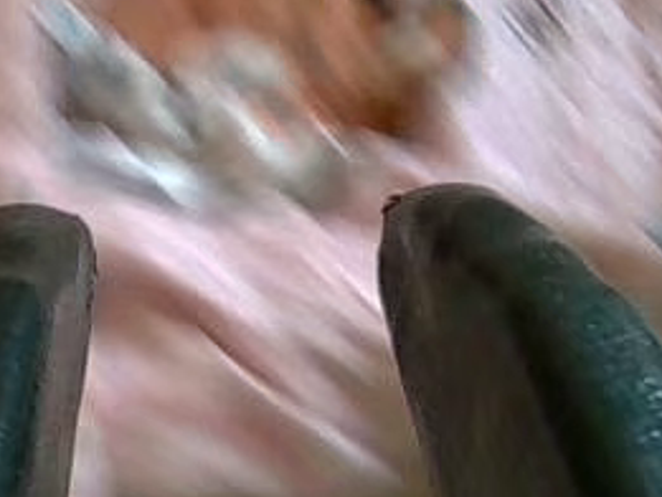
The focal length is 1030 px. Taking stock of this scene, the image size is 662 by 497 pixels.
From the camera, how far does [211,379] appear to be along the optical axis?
1.077 feet

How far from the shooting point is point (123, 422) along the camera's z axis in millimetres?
316

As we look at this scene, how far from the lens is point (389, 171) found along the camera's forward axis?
40.1cm

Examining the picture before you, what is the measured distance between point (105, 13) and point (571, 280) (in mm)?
416

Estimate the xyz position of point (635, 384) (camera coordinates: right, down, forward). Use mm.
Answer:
(19, 8, 67)

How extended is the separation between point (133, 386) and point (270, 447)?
49 mm

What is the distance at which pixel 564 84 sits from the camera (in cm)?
48.1

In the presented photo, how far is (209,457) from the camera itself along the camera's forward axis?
0.323 m

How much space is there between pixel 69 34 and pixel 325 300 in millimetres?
155

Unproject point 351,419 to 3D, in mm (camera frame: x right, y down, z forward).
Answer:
(5, 57, 344)

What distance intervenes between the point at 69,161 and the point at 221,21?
0.136 m

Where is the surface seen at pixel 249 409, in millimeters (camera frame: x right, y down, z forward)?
(-27, 52, 329)

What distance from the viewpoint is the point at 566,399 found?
6.7cm

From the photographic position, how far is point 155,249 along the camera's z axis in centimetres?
34.9

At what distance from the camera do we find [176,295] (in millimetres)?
339

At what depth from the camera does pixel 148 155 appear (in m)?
0.394
